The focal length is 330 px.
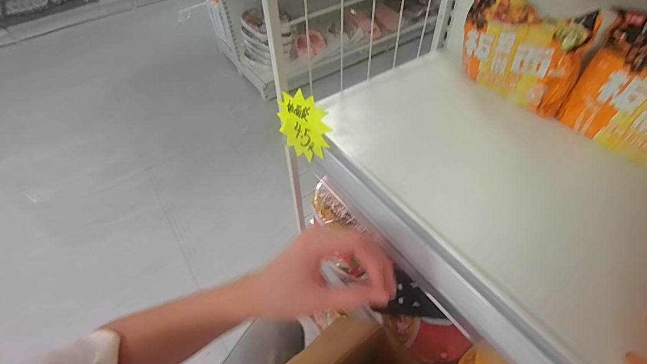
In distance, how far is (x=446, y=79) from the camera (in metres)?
0.522

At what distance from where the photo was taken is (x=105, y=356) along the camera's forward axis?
0.310 meters

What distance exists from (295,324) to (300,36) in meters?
0.501

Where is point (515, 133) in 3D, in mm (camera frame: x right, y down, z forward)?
(271, -68, 462)

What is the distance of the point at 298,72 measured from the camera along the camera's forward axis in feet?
1.442

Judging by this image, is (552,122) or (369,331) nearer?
(552,122)

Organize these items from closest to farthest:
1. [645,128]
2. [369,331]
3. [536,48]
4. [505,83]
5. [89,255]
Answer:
[645,128] → [536,48] → [505,83] → [369,331] → [89,255]

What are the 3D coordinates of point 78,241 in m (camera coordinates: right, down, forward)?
(-1.171, 0.282, 1.565)

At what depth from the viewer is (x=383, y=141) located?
47.4 centimetres

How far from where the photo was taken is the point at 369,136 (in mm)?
468

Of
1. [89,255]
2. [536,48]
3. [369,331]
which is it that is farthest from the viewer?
[89,255]

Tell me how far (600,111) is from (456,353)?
38.7 cm

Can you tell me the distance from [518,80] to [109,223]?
168.9 cm

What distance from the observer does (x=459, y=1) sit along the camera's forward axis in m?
0.521

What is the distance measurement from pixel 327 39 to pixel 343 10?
40 mm

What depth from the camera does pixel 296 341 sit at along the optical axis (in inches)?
23.80

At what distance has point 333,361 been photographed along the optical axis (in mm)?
466

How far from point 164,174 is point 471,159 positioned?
156.3 cm

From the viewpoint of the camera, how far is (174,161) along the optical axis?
179.2cm

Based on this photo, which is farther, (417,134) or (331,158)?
(417,134)

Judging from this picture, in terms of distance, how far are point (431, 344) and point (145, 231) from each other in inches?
57.46

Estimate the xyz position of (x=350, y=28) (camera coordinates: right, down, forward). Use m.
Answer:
(0.037, -0.210, 0.449)

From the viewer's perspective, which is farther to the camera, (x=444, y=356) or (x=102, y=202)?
(x=102, y=202)
